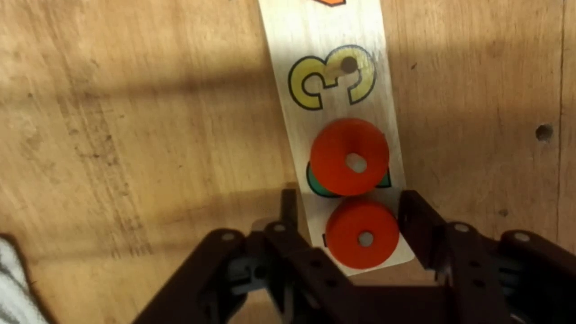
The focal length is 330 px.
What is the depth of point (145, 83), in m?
0.159
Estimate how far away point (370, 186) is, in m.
0.156
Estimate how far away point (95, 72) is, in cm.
15.7
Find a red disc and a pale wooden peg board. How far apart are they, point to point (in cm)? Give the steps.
Red disc: pixel (360, 254), depth ~ 16.1 cm
Pale wooden peg board: pixel (324, 26), depth ~ 15.7 cm
Gap in the image plane ~ 11.1 cm
Depth gap = 16.1 - 15.7 = 0.4 cm
Total distance = sqrt(gap in the image plane**2 + depth gap**2) = sqrt(11.1**2 + 0.4**2) = 11.1 cm
